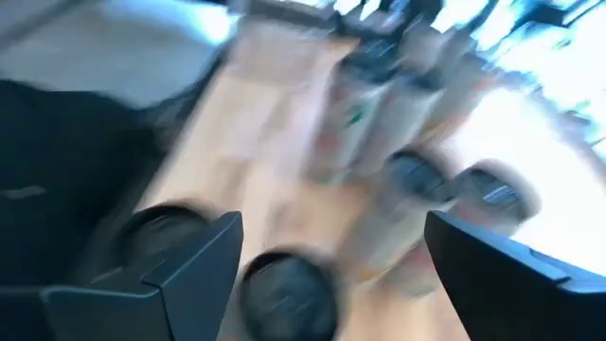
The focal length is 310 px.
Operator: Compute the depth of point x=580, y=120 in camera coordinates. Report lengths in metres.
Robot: 0.688 metres
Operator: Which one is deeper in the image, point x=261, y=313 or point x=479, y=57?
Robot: point x=479, y=57
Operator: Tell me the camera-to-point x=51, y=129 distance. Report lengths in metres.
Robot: 0.376 metres
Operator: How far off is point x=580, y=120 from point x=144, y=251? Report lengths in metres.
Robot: 0.891 metres
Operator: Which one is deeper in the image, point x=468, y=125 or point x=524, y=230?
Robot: point x=468, y=125
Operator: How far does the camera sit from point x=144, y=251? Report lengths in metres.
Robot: 0.152 metres
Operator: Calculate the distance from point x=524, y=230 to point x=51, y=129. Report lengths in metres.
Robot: 0.638 metres
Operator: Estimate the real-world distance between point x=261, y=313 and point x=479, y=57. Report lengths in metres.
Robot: 0.420 metres
